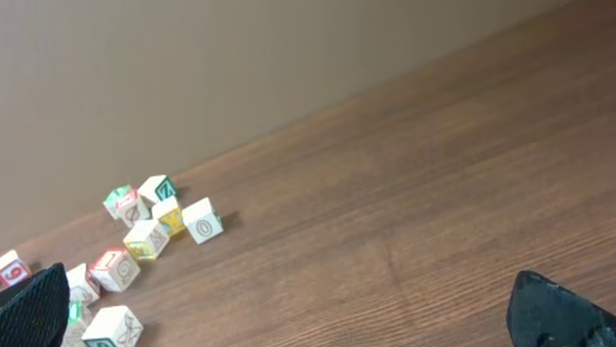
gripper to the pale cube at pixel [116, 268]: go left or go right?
Left.
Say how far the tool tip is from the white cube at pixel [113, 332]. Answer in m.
The fingertips are 0.322 m from the white cube at pixel [113, 332].
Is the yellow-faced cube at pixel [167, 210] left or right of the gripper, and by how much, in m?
I'd say 0.135 m left.
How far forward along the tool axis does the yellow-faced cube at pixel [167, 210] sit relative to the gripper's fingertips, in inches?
That'd be 13.4 in.
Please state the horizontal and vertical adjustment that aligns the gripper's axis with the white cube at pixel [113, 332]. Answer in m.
The in-plane displacement from the gripper axis to the white cube at pixel [113, 332] amounts to 0.139 m left and 0.225 m down.
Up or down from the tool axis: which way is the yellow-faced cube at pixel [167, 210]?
For pointing at the yellow-faced cube at pixel [167, 210], the required vertical shift in the gripper's own frame is down.
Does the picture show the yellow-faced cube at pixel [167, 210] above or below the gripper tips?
In the picture, the yellow-faced cube at pixel [167, 210] is above the gripper tips.
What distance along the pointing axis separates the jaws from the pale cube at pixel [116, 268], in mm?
Still 276 mm.
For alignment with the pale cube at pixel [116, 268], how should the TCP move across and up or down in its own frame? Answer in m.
To center the pale cube at pixel [116, 268] on the tool axis, the gripper moves 0.172 m left and 0.244 m down.
